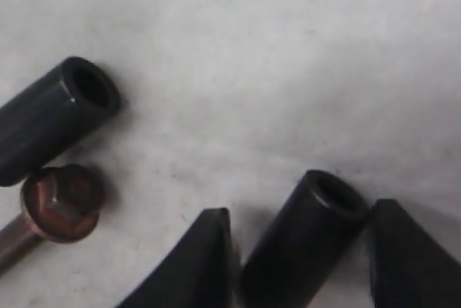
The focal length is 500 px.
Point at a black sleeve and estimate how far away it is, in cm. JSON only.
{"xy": [298, 251], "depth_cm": 10.7}
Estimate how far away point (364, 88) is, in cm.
11.5
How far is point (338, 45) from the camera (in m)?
0.115
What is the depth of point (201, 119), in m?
0.123
